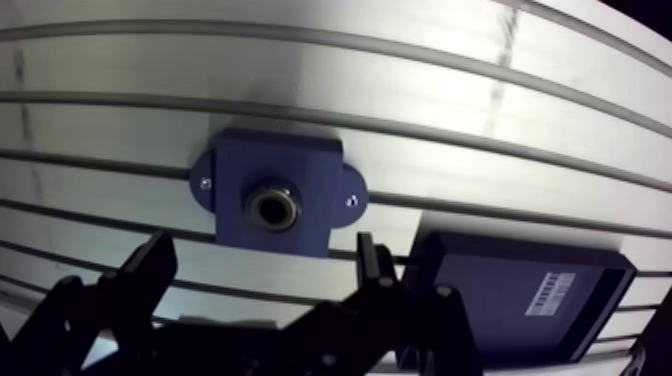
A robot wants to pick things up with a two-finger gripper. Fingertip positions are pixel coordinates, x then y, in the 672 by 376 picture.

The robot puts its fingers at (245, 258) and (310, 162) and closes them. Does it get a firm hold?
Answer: No

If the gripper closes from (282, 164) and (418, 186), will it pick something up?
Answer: No

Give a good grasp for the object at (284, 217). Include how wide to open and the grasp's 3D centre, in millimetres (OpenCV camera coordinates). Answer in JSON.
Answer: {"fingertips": [[209, 181], [345, 198]], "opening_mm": 90, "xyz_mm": [-36, -6, 247]}

